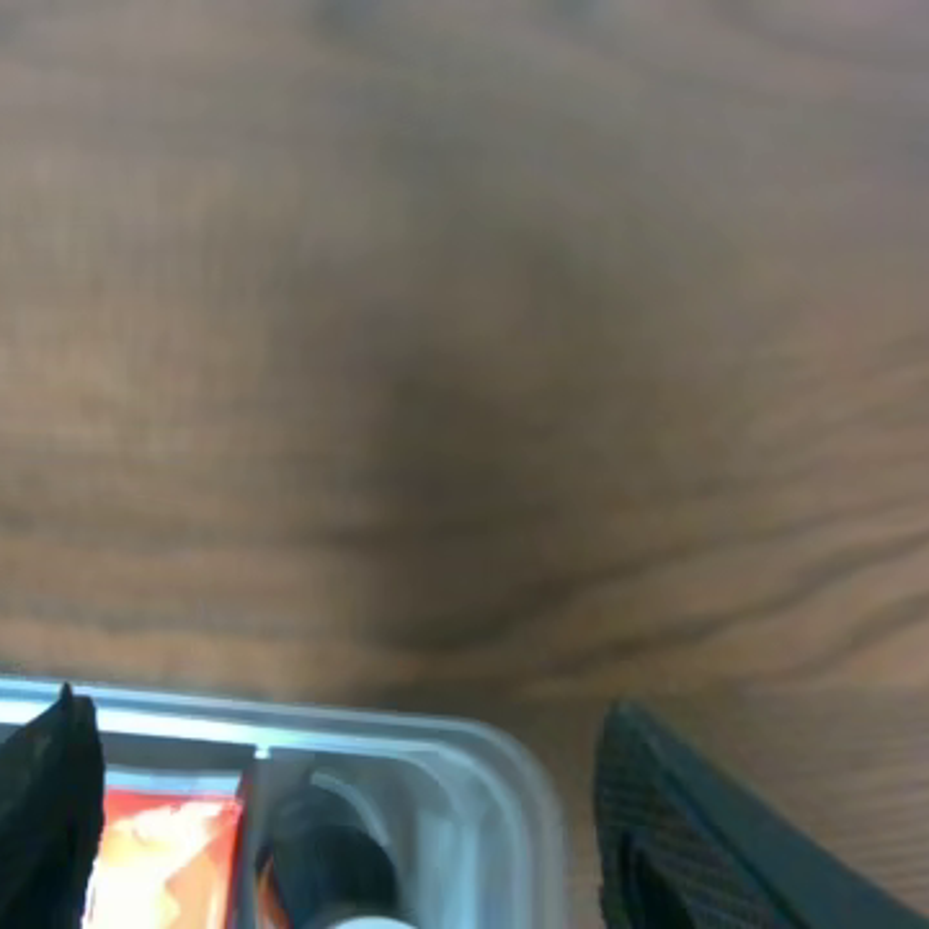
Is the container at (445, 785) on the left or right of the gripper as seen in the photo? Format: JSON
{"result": "right"}
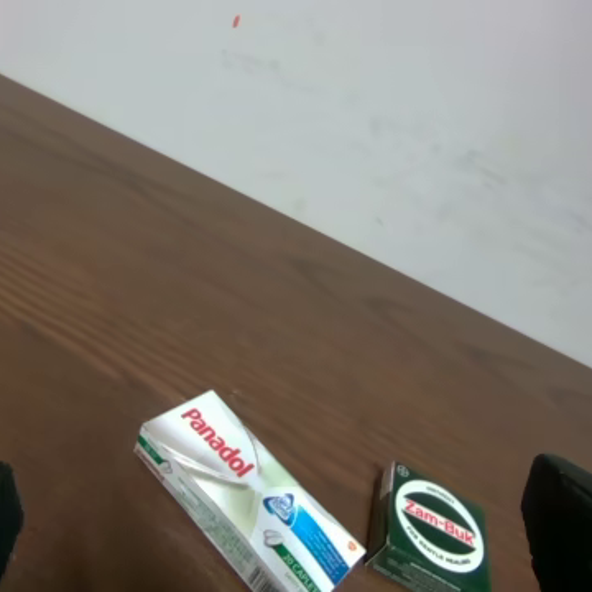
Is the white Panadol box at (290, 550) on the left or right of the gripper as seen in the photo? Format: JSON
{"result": "right"}
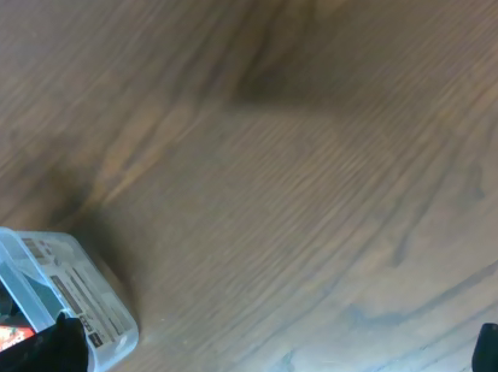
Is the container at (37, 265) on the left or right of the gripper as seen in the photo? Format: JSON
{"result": "left"}
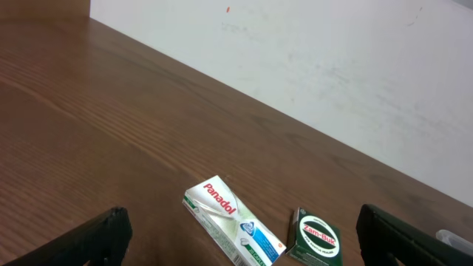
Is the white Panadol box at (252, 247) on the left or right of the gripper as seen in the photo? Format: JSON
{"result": "right"}
